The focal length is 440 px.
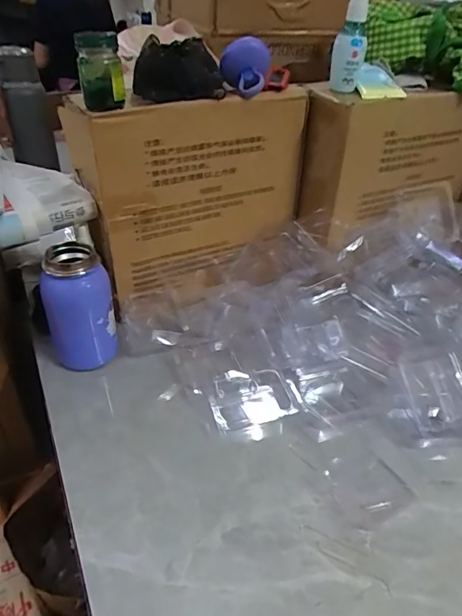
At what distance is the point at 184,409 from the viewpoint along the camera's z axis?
1.640 ft

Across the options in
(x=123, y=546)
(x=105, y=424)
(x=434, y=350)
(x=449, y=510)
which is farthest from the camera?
(x=434, y=350)

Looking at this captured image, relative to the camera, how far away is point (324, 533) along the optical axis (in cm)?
38.8

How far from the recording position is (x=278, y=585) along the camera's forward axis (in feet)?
1.146

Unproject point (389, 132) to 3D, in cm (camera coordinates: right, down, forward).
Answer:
(20.4, -22.6, 57.6)

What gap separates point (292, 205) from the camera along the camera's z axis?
2.085ft

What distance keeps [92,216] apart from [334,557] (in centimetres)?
44.4

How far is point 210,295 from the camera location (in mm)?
582

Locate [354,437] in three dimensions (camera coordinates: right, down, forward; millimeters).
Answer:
(131, 137, 467)

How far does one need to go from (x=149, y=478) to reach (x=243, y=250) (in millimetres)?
349

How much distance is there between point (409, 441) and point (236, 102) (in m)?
0.430

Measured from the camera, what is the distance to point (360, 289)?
58.2 cm

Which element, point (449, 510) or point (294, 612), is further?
point (449, 510)

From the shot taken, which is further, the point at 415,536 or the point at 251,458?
the point at 251,458

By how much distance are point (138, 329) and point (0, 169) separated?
31.0 centimetres

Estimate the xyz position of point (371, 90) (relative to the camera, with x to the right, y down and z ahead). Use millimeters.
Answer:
(179, -276, 567)

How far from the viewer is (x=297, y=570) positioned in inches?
14.21

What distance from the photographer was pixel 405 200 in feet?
2.204

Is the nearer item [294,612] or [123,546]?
[294,612]

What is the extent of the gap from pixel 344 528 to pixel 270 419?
0.136 meters

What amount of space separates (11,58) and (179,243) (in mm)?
543

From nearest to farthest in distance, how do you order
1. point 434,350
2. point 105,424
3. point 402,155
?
point 105,424, point 434,350, point 402,155

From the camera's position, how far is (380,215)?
666 millimetres
